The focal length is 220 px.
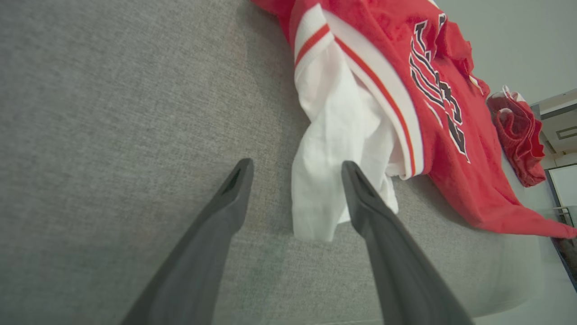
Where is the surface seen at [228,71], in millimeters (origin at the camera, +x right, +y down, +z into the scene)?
(-31, -44, 116)

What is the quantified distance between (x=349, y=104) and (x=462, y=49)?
265 millimetres

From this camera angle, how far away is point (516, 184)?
0.381m

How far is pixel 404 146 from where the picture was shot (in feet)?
0.451

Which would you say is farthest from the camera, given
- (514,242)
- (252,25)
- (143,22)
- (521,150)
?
(521,150)

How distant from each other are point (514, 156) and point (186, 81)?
49.8cm

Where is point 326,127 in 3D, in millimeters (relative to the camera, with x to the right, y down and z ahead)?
(18, -13, 104)

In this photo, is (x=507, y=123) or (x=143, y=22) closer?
(x=143, y=22)

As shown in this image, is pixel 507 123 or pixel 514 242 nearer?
pixel 514 242

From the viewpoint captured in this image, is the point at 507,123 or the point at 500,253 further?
the point at 507,123

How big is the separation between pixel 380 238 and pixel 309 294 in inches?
3.24

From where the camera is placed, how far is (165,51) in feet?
0.332

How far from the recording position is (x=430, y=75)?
0.212 meters

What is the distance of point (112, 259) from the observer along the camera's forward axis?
0.272 ft

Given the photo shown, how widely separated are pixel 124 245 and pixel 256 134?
7.5 cm

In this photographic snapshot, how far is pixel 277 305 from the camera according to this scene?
0.117 m

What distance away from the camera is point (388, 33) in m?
0.173

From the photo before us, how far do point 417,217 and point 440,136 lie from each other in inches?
2.92

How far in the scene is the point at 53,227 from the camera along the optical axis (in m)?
0.075

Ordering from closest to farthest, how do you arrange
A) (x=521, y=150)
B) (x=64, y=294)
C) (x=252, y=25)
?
(x=64, y=294) < (x=252, y=25) < (x=521, y=150)

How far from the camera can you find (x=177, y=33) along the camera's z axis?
0.346 ft

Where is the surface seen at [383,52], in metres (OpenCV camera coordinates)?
(0.054, -0.058, 0.123)

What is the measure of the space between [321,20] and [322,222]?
94mm
